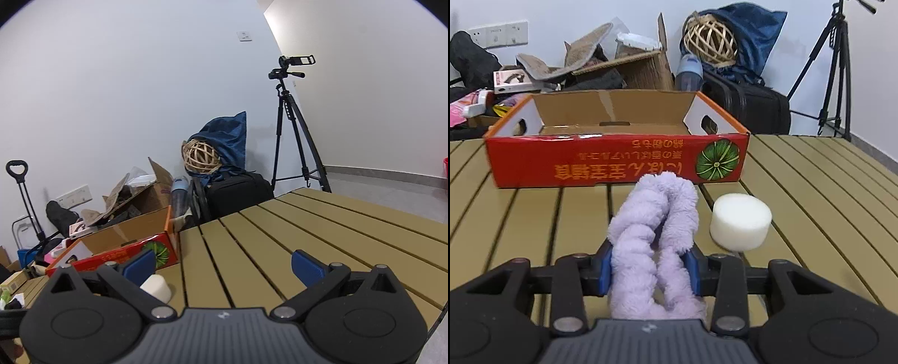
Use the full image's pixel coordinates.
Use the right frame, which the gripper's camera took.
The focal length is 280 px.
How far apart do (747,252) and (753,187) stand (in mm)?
130

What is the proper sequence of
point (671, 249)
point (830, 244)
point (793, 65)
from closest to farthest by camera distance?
point (671, 249) → point (830, 244) → point (793, 65)

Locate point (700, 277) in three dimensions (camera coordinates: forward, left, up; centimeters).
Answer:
(9.7, -1.0, -3.5)

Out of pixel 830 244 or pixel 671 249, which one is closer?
pixel 671 249

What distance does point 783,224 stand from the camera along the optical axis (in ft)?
0.99

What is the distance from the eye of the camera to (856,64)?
1949 millimetres

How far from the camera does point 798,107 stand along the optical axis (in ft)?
4.00

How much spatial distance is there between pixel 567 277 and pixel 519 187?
28.5 cm

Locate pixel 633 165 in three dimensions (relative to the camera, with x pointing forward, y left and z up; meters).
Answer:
(0.328, 0.048, 0.020)

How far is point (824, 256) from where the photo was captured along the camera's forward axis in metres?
0.26

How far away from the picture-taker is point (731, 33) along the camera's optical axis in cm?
83.1

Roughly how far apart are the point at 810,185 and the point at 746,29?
67.2 centimetres

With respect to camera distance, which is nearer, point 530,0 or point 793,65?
point 530,0

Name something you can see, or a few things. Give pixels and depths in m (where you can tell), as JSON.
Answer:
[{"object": "slatted table", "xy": [466, 224], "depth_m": 0.242}, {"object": "white foam cylinder", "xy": [741, 222], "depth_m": 0.251}, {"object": "black case", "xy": [749, 105]}, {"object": "open red cardboard box", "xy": [616, 165], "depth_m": 0.322}, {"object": "fluffy purple band", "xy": [657, 220]}, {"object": "wicker ball", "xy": [710, 42], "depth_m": 0.851}]

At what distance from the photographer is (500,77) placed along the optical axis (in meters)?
0.58

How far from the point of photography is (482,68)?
711 mm

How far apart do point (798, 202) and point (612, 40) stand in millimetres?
659

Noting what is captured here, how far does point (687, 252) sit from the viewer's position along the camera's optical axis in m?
0.12
